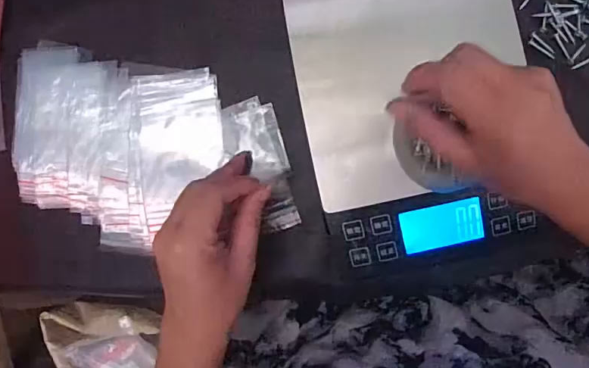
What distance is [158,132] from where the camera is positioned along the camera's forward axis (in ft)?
1.203

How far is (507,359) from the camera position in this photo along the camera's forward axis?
0.957ft

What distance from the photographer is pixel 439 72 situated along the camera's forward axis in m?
0.228

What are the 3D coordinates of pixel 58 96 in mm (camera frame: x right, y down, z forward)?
(-218, -70, 379)

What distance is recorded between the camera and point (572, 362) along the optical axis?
0.263 meters

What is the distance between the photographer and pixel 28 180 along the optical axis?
1.256 ft

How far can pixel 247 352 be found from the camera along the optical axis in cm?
44.9

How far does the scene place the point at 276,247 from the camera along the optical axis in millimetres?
373

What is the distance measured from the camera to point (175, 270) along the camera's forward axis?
27.9cm

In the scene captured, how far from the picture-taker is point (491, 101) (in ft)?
0.703
